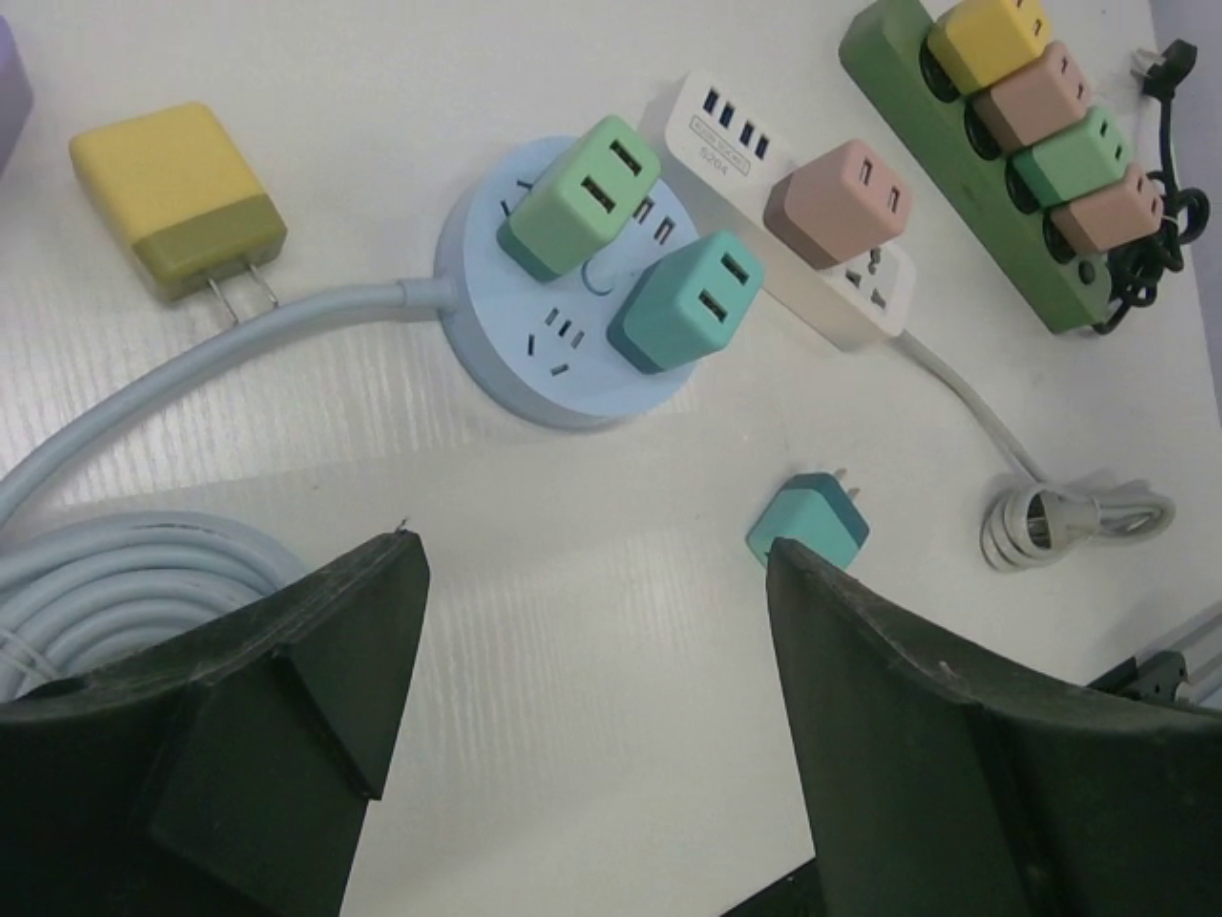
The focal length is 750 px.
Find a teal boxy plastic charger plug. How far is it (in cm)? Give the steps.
Location: (812, 511)
Opposite edges: (761, 519), (866, 522)
Size in pixels = sqrt((866 - 761)^2 + (522 - 519)^2) = 105 px
Actual size: about 5.0 cm
Distance = focal length * actual size / size in pixels = 750 * 5.0 / 105 = 35.7 cm
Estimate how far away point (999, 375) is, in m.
0.46
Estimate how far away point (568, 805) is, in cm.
28.5
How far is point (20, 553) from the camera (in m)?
0.18
